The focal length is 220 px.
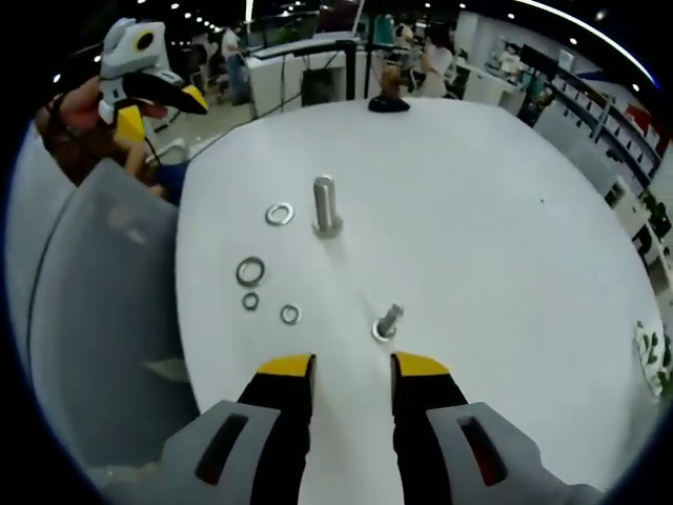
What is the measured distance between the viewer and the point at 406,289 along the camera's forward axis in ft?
0.678

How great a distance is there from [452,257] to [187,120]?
4415 mm

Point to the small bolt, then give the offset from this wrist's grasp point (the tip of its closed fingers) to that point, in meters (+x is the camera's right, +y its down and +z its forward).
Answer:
(388,321), offset (0.027, -0.015, 0.027)

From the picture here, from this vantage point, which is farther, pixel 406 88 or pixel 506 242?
pixel 406 88

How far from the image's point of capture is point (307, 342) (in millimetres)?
180

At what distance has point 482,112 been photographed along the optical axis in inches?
21.71

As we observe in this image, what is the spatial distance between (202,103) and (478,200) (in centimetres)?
38.9

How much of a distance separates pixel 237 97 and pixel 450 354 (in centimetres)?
402.9

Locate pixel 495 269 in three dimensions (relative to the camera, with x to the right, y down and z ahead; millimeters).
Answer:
(176, 16, 217)

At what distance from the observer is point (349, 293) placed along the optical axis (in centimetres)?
20.6

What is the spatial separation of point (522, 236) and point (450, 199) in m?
0.124

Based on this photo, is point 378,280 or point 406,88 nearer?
point 378,280

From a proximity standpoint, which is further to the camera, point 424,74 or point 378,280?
point 424,74

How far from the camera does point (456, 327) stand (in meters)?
0.184

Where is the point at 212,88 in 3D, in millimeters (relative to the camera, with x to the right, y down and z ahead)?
(-2569, -3268, 2843)

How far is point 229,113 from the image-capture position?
2464 millimetres

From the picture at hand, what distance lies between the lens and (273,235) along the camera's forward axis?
244 mm

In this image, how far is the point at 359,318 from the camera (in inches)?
7.57
